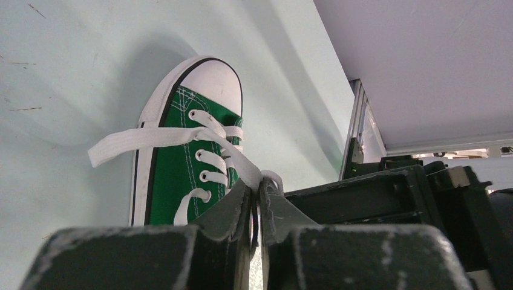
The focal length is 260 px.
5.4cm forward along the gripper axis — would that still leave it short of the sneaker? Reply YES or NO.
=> NO
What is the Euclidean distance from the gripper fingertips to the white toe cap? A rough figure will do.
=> 12cm
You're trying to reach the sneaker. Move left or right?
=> left
